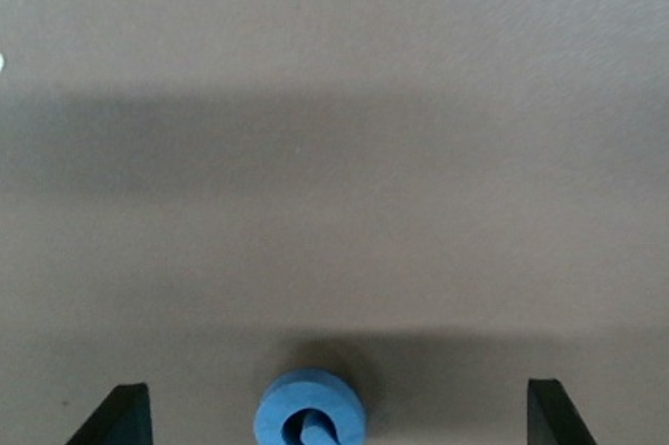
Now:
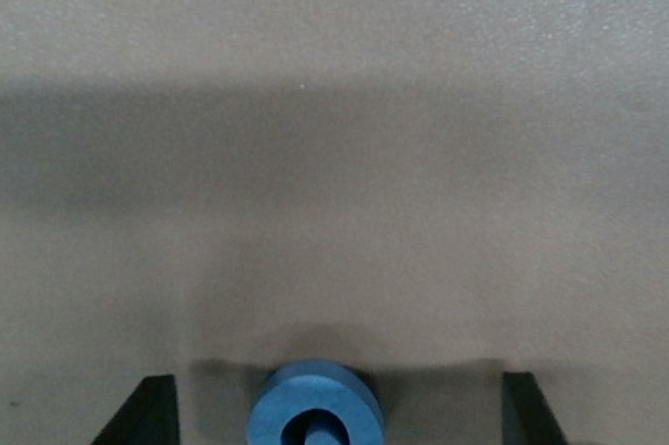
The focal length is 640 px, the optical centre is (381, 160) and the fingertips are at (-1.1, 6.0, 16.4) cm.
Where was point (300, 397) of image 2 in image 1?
[296, 399]
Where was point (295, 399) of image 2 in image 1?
[293, 400]
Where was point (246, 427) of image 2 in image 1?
[253, 419]
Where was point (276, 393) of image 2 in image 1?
[277, 394]
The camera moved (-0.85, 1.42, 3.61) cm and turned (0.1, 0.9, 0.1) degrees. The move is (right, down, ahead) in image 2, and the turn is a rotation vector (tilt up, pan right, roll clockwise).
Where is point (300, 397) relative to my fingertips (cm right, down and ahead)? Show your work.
Match in image 1: (296, 399)
Lens distortion: small
With the camera's turn undone = (296, 399) rotated by (-0.1, -0.9, -0.1) degrees = (286, 401)
Disparity in x = 286 - 300 = -14 px
Pixels from centre = 286 - 381 = -95 px
Depth = (focal length × move right - pixels from centre × move ahead) / disparity = (640 × (-0.85) - (-95) × 3.61) / (-14) = (-544 - (-342.95)) / (-14) = -201.05 / (-14) = 14.4 cm
Right of the camera = (x - centre x) × depth / focal length = (300 - 381) × 14.4 / 640 = -1.8 cm
Down from the camera = (y - centre y) × depth / focal length = (397 - 160) × 14.4 / 640 = 5.3 cm
Offset = (right, down, depth) - fingertips = (-1.8, 5.3, 14.4) - (-1.1, 6.0, 16.4) = (-0.7, -0.7, -2.0) cm
If I closed now, would that point be between the fingertips? yes
